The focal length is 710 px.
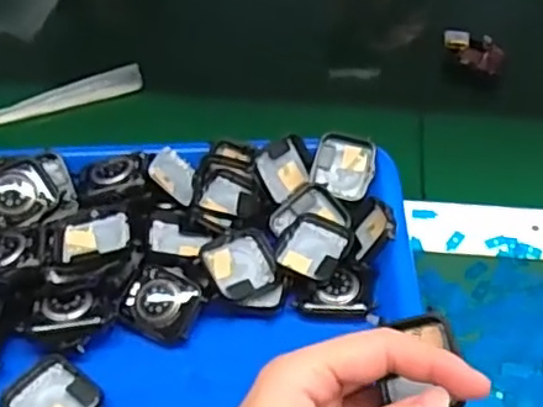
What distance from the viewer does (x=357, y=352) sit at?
275 millimetres

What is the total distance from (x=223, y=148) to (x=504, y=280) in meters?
0.189

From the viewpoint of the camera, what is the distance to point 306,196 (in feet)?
1.432

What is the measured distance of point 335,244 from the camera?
0.416 m

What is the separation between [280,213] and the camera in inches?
16.87

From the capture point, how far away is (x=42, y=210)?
1.392 feet

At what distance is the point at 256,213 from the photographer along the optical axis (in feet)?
1.396

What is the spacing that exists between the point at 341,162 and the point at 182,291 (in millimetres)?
130

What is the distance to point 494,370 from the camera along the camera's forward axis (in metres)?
0.375

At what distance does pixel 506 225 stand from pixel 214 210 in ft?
0.603

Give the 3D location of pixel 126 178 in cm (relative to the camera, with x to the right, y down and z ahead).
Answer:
(-8.2, -1.4, 42.7)

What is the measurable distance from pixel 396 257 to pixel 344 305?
0.131 ft

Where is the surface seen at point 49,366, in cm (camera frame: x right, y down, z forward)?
(-11.3, 8.5, 38.5)

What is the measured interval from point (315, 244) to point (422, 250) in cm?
6.9

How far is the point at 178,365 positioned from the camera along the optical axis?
39.5cm

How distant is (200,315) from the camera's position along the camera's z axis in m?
0.398

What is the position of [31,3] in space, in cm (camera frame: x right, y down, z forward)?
(-29.8, -25.2, 94.4)
